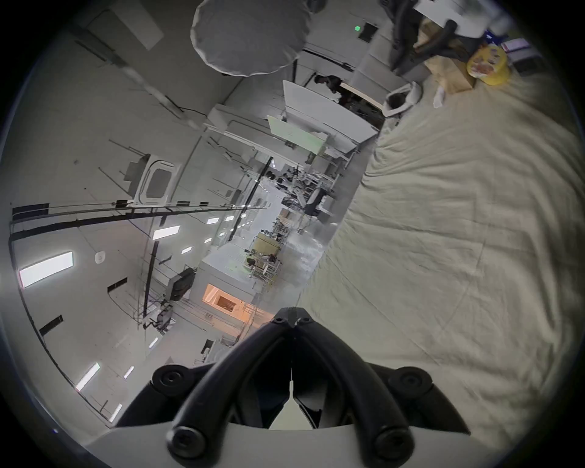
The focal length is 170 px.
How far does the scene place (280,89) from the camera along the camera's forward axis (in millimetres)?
5489

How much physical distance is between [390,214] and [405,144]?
0.34m

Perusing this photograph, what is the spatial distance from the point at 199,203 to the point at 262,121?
166.90 inches

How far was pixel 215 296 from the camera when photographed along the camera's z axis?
21.730 ft

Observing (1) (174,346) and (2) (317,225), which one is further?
(1) (174,346)

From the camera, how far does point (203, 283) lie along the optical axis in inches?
254.82

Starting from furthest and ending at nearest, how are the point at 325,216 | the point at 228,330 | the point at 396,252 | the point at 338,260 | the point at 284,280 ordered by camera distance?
the point at 228,330 > the point at 284,280 > the point at 325,216 > the point at 338,260 > the point at 396,252

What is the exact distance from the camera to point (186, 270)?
6.19 meters

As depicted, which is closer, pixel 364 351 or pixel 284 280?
pixel 364 351

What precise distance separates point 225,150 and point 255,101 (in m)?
2.36

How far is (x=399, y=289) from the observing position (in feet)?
1.09

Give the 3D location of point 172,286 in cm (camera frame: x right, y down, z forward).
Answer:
(-428.8, 184.0, 509.3)

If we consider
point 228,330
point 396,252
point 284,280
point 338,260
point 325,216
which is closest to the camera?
point 396,252

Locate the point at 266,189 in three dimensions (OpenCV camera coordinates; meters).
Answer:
(-1.074, -1.908, 7.028)

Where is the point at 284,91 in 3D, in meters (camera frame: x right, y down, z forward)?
(-0.131, -2.436, 2.283)

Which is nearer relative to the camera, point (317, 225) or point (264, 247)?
point (317, 225)

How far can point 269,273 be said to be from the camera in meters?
5.70

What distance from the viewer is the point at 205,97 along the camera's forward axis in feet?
12.53

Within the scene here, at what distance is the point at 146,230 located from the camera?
3.58 m

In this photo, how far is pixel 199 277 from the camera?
21.122ft

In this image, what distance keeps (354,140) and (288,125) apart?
1453mm

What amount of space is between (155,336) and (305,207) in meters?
7.05

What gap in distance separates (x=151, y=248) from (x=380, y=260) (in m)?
5.85
